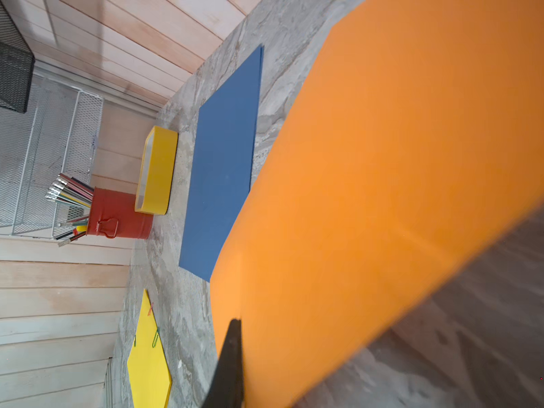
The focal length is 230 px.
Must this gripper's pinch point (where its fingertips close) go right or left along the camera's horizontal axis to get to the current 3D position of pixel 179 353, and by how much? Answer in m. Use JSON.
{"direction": "left", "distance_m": 0.101}

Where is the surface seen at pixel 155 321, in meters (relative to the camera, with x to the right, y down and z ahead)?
(-0.193, 0.180, 0.355)

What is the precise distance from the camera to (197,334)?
0.772ft

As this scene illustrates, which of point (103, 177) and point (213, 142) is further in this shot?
point (103, 177)

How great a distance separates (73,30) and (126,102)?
0.707ft

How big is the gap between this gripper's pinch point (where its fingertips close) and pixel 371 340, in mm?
55

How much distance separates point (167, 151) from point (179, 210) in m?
0.112

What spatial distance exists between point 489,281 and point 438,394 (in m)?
0.041

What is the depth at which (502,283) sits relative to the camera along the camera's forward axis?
0.265 feet

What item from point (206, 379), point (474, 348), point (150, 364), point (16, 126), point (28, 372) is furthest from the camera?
point (28, 372)

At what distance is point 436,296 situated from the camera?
92mm

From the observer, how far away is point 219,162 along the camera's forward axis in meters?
0.258

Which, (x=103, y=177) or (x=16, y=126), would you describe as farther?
(x=103, y=177)

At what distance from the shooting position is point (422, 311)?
0.309 ft

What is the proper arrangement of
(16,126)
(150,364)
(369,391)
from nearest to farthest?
(369,391) < (150,364) < (16,126)

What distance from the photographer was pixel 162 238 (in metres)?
0.397

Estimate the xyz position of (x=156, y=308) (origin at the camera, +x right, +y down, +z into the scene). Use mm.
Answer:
(-196, 163, 364)

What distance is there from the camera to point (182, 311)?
0.278 m

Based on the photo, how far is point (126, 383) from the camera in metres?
0.450

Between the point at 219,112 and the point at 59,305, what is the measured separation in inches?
26.89

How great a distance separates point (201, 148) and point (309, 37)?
7.60 inches

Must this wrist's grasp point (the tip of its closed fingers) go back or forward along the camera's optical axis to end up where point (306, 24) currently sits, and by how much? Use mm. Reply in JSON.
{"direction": "forward", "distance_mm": 82}

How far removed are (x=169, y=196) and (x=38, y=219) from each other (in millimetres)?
375

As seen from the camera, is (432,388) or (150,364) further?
(150,364)

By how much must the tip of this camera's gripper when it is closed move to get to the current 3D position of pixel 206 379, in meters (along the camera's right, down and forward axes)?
(-0.050, 0.101, 0.111)

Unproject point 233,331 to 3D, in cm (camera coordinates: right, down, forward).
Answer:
(-1.4, 4.3, 8.3)

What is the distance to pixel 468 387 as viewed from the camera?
0.272 feet
